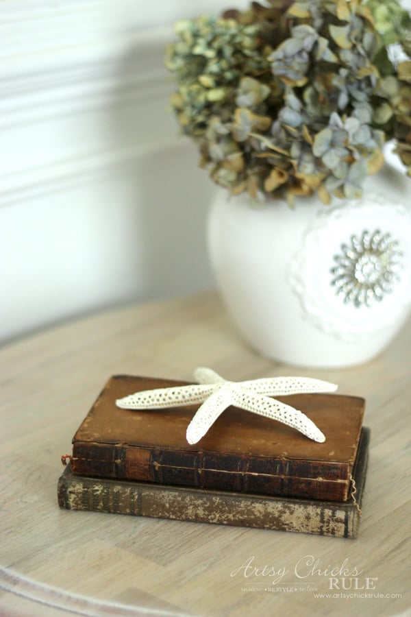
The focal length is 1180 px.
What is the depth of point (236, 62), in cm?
86.9
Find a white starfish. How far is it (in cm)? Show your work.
Position in the image: (233, 396)
Endpoints: (118, 400), (333, 390)
Apparent size = sqrt((333 - 118)^2 + (400 - 390)^2) = 215 px
True size: about 13.8 cm
Depth = focal length * true size / apparent size = 1180 * 13.8 / 215 = 75.7 cm
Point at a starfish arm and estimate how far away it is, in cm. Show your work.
Position in the image: (166, 397)
Endpoints: (116, 404), (214, 390)
Apparent size = sqrt((214 - 116)^2 + (404 - 390)^2) = 99 px
True size: about 6.4 cm
Depth = focal length * true size / apparent size = 1180 * 6.4 / 99 = 76.3 cm
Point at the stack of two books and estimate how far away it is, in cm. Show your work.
Position in the image: (222, 463)
Endpoints: (71, 458), (364, 472)
Apparent size = sqrt((364 - 71)^2 + (472 - 458)^2) = 293 px
True size: about 18.1 cm
Depth = focal length * true size / apparent size = 1180 * 18.1 / 293 = 72.9 cm
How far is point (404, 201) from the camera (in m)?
0.902
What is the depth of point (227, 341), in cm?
100.4
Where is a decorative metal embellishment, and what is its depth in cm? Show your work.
Position in the image: (367, 268)
Endpoints: (344, 301), (390, 234)
Apparent size = sqrt((390 - 344)^2 + (301 - 234)^2) = 81 px
True size: about 6.1 cm
Depth = focal length * true size / apparent size = 1180 * 6.1 / 81 = 88.9 cm
